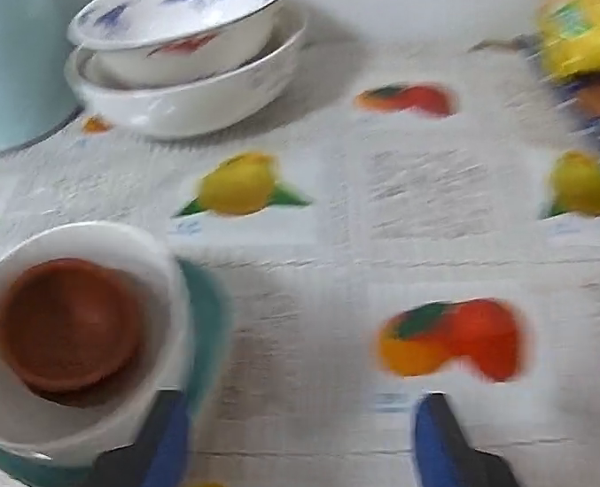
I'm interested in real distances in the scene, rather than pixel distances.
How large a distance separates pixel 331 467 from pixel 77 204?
0.882 feet

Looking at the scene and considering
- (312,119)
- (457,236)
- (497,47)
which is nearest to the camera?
(457,236)

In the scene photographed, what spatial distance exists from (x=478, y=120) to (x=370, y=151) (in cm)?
10.2

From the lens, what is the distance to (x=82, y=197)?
39.1 centimetres

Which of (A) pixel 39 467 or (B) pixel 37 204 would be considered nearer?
(A) pixel 39 467

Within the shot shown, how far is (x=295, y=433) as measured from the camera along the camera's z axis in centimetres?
25.5

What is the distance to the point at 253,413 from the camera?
0.264 m

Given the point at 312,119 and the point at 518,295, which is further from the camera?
the point at 312,119

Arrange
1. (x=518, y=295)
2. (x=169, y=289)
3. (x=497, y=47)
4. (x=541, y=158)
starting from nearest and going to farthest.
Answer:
1. (x=169, y=289)
2. (x=518, y=295)
3. (x=541, y=158)
4. (x=497, y=47)

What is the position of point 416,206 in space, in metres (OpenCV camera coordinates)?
(0.077, -0.024, 0.354)

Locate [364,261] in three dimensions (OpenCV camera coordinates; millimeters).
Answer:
(39, 11, 325)

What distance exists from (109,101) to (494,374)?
0.310 m

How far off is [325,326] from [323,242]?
62mm

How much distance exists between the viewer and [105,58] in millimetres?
375

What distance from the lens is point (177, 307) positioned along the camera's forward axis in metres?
0.227

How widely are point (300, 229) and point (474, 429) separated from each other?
164 millimetres

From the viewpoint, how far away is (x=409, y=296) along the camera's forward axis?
30.6 centimetres

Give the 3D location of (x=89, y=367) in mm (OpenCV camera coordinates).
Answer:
(-94, 55, 226)

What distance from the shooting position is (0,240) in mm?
364

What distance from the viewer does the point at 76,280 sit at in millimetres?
251

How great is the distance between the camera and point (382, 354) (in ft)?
0.920

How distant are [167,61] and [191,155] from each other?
80mm

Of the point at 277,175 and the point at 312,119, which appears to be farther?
the point at 312,119
